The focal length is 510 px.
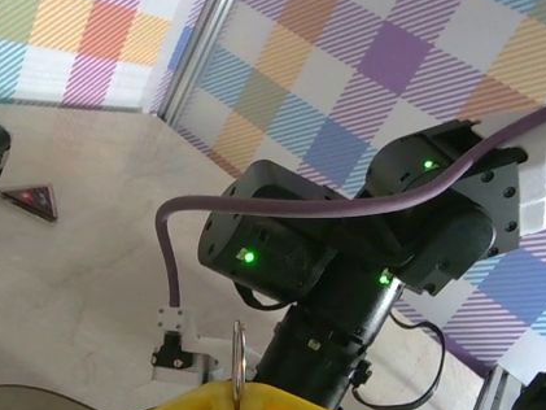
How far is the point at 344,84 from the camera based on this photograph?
2.848 feet

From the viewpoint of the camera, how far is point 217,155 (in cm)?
100.4

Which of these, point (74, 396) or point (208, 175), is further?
point (208, 175)

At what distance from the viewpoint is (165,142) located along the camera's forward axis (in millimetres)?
867

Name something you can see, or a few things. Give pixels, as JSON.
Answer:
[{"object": "keyring", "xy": [237, 354]}]

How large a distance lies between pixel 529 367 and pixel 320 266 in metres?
0.623

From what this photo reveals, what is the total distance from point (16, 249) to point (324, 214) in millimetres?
333

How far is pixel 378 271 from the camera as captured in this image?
0.977ft

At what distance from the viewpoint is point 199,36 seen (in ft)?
3.167

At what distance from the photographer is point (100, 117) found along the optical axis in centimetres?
82.3

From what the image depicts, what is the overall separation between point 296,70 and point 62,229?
538 mm

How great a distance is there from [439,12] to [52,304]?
2.231 ft

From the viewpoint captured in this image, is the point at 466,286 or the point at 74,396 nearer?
the point at 74,396

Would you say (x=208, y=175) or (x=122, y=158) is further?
(x=208, y=175)

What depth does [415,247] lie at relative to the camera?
0.278 meters

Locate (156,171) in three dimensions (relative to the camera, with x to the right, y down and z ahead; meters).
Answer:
(-0.175, -0.049, 0.753)

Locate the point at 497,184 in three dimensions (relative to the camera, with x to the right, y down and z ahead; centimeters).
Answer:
(11.9, -1.0, 28.0)

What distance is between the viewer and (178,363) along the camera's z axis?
1.087ft
